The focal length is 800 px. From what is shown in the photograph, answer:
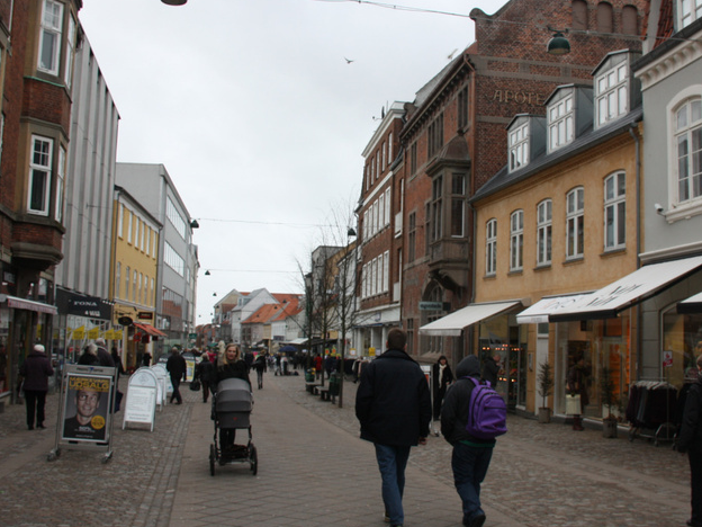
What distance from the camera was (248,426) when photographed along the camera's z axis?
10.1 meters

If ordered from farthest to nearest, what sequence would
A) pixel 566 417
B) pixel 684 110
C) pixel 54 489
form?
pixel 566 417 > pixel 684 110 > pixel 54 489

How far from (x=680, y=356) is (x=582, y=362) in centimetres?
403

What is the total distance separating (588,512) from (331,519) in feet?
8.92

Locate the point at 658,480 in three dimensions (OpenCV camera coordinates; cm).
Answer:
(412, 290, 1052)

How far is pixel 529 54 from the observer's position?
27.1 metres

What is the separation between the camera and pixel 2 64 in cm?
1485

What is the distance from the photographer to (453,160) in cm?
2666

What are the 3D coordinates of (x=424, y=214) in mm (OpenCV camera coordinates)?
(2969, -1962, 32077)

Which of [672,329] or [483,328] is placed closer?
[672,329]

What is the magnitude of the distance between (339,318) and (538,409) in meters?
22.5

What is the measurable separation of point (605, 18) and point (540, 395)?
14.2m

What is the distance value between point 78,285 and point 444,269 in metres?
15.2

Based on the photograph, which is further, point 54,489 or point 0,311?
point 0,311

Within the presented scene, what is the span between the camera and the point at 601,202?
18.3 meters

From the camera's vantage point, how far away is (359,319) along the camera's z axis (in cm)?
4721

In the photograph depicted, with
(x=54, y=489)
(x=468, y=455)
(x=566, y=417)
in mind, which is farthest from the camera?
(x=566, y=417)

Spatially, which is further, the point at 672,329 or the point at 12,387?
the point at 12,387

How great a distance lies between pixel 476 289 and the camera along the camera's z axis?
2619 cm

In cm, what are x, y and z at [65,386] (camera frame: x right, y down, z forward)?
(-403, 175, 1143)

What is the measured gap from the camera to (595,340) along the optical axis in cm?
1845

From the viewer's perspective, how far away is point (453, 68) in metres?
28.3

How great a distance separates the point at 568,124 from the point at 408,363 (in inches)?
629
